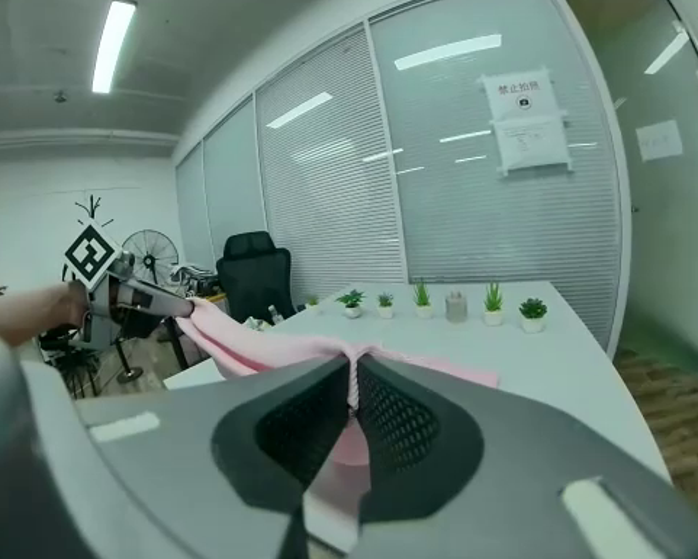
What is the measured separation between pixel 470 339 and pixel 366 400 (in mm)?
547

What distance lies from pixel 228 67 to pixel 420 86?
6.951 ft

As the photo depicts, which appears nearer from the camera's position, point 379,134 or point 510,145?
point 510,145

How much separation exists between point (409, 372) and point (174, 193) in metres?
3.96

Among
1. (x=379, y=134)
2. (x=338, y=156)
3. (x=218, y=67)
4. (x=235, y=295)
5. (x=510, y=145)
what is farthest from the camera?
(x=218, y=67)

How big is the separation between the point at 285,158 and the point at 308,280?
0.91 meters

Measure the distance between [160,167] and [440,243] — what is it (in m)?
3.88

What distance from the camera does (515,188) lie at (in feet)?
2.54

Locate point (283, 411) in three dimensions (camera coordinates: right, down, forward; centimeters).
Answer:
(-2.2, 4.5, 6.9)

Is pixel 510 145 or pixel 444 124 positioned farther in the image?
pixel 444 124

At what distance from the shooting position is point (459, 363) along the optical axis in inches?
17.95

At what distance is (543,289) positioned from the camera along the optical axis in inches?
26.95

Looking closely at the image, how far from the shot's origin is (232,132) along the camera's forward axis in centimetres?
167.3

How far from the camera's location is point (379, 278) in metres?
1.27

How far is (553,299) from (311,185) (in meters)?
1.41

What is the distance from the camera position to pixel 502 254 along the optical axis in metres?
0.89

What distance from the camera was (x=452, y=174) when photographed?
907 mm

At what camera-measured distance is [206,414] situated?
0.06 metres

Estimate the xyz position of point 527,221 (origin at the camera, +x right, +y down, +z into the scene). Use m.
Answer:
(0.801, -0.239, 0.789)

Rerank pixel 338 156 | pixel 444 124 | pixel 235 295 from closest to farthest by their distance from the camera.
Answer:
pixel 444 124 → pixel 338 156 → pixel 235 295

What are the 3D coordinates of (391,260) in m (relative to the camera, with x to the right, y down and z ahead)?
(0.234, -0.103, 1.199)

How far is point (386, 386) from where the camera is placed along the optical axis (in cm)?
8.7

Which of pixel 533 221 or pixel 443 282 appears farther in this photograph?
pixel 443 282
